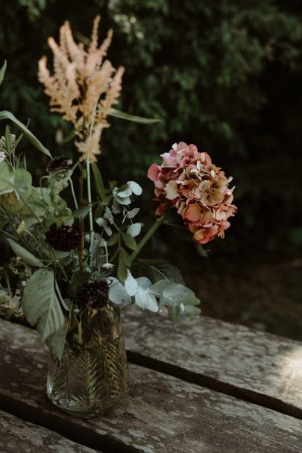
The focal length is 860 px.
Would the glass jar vase make it through a 20 cm-wide passage? Return a boolean.
True
As seen in the photo, which lies farther from the camera: the glass jar vase or the peach astilbe plume at [83, 86]?
The glass jar vase is farther.
The glass jar vase — real length in cm?
I'd put the glass jar vase at 15.2 cm.
Estimate the physical length of the peach astilbe plume at [83, 86] from the picture. Give it in cm.
15.3 cm end to end.
how wide is the pink hydrangea bloom, more than 20 cm? Return a boolean.
False
If I'm looking through this camera, how far away is the flower stem at [90, 206] in cm?
Depth: 101.9 cm.
